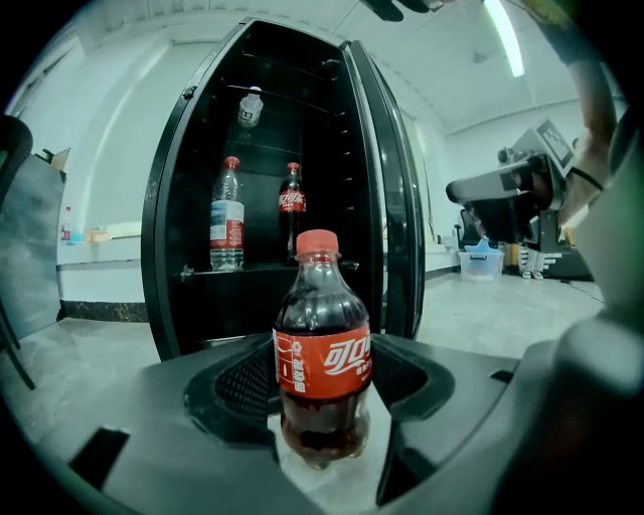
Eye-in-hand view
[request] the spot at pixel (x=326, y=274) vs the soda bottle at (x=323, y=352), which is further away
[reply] spot at pixel (x=326, y=274)
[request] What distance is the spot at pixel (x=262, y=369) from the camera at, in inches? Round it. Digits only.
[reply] 3
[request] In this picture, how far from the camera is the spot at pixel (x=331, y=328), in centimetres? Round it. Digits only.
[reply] 6
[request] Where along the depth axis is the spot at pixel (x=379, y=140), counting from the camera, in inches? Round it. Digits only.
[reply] 10
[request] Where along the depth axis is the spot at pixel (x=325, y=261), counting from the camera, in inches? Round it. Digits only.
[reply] 3
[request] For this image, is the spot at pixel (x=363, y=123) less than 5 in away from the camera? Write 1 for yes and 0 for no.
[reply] 0
